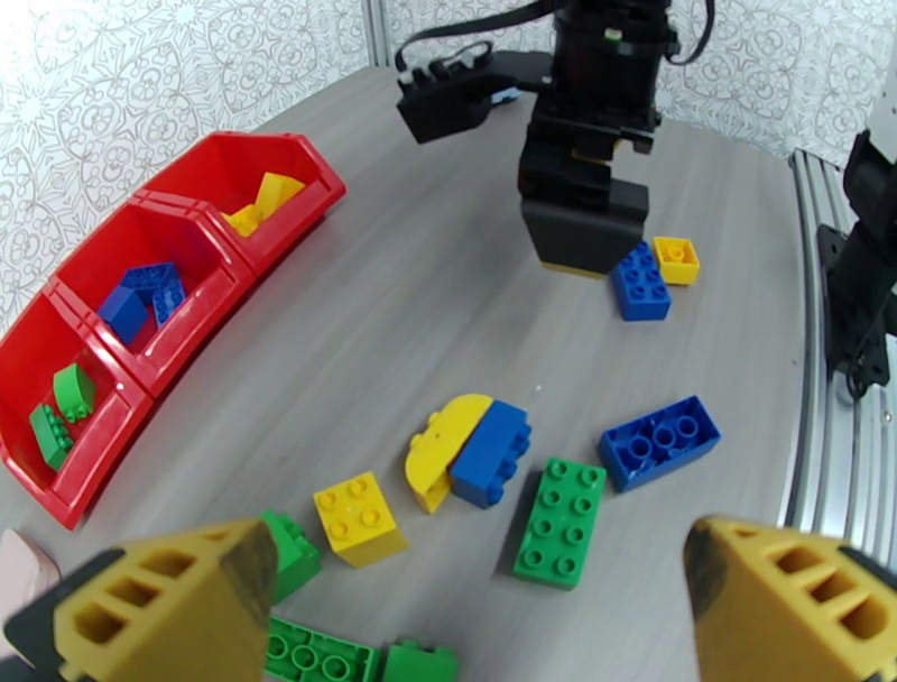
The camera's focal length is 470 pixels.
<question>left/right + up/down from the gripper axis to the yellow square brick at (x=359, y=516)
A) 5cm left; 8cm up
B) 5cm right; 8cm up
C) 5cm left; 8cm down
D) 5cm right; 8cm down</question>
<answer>C)</answer>
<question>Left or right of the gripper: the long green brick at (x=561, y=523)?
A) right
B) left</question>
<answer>A)</answer>
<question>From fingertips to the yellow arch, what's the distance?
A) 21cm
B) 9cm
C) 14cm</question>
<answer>C)</answer>
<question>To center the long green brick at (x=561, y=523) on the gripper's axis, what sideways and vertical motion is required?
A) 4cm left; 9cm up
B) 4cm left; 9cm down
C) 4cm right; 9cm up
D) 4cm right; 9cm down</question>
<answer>D)</answer>
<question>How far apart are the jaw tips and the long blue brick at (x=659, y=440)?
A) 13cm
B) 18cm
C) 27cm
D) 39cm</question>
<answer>B)</answer>
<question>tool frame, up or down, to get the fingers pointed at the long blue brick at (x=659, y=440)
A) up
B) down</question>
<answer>B)</answer>
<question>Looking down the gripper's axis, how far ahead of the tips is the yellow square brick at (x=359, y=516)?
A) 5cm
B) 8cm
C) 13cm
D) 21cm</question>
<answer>B)</answer>
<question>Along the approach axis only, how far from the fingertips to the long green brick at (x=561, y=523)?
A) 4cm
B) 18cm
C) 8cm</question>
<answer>C)</answer>
